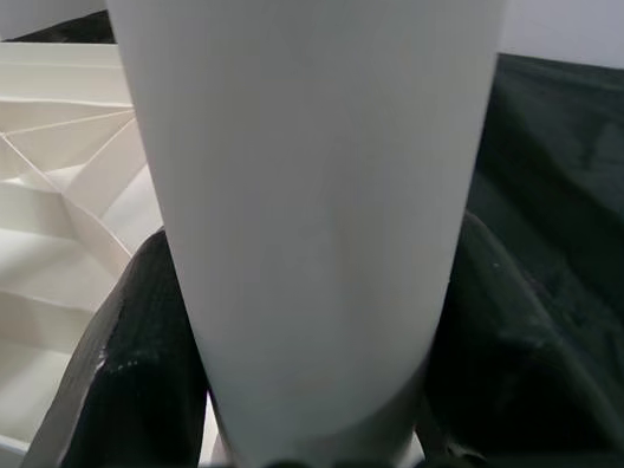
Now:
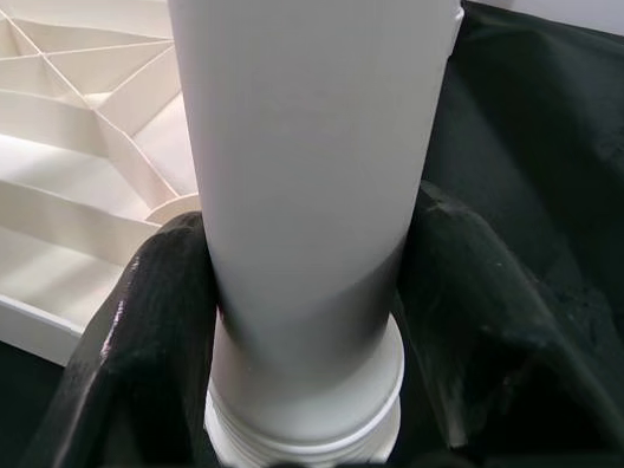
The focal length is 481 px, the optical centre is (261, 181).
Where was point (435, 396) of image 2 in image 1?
on the gripper
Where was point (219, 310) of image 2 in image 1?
on the gripper
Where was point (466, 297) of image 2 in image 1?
on the gripper
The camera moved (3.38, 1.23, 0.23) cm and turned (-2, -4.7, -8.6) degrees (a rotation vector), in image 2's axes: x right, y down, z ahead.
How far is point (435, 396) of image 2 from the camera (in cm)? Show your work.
Same point in image 1: it moves with the camera, so can't triangulate
Depth by eye ≈ 6.9 cm
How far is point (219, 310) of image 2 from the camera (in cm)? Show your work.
Same point in image 1: it moves with the camera, so can't triangulate
Depth by eye ≈ 8.3 cm
